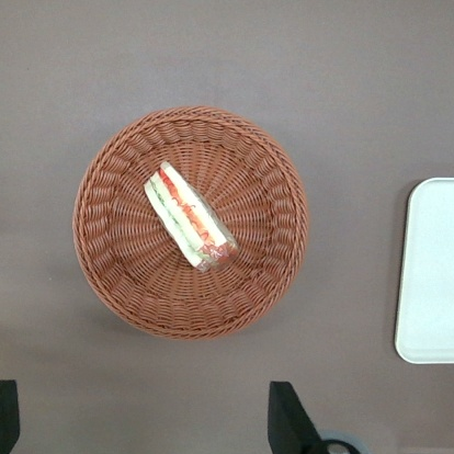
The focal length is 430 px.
The camera is separated from the basket by 58.4 cm.
The basket is roughly 28.9 cm across.
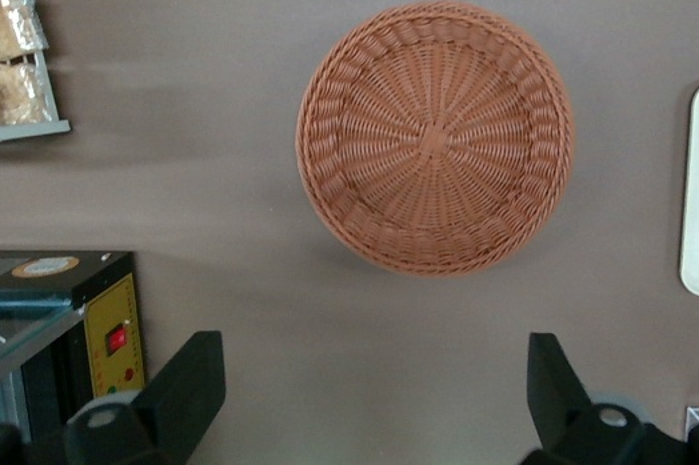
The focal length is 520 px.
The camera is separated from the basket by 58.5 cm.
